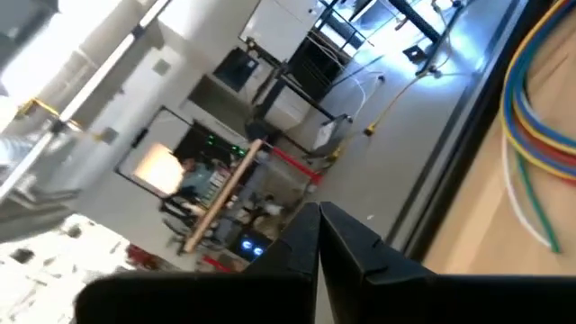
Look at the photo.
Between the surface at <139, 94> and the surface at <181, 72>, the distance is 61.9cm.
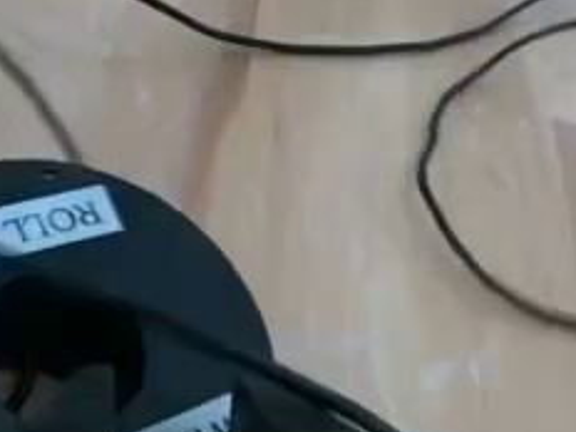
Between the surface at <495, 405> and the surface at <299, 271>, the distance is 4.9cm.
